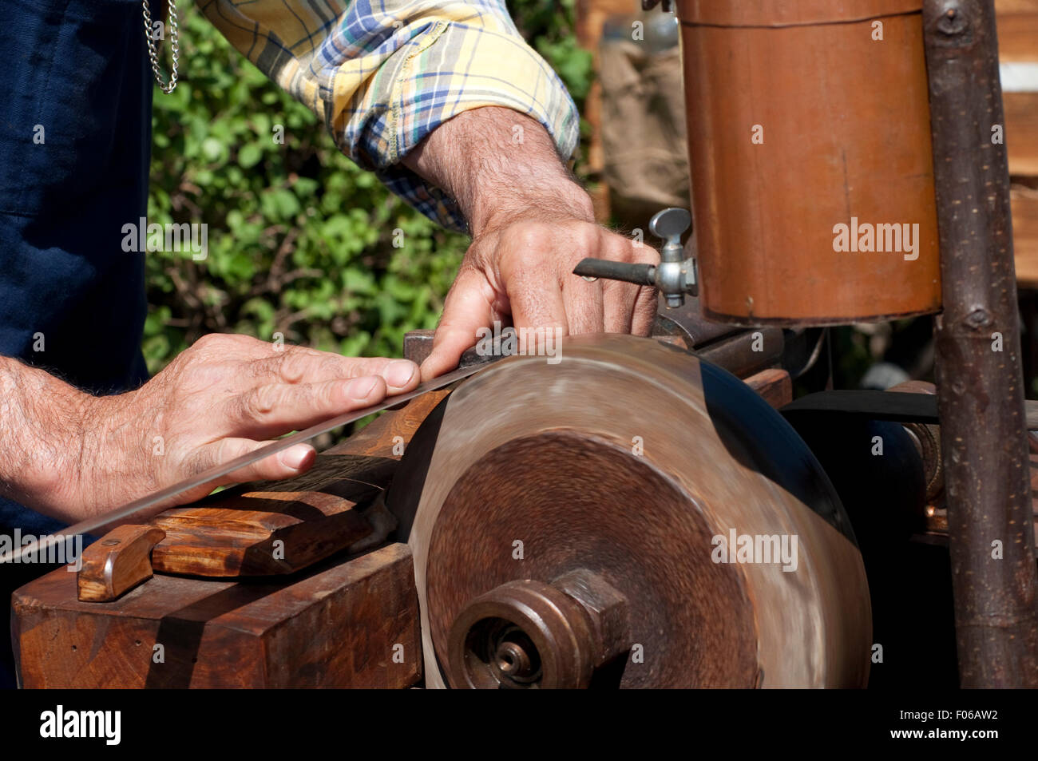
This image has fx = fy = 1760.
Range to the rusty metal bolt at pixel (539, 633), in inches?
31 inches.

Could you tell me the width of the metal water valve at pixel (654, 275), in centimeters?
6 centimeters.

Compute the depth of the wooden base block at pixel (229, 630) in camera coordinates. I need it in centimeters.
80 centimeters.

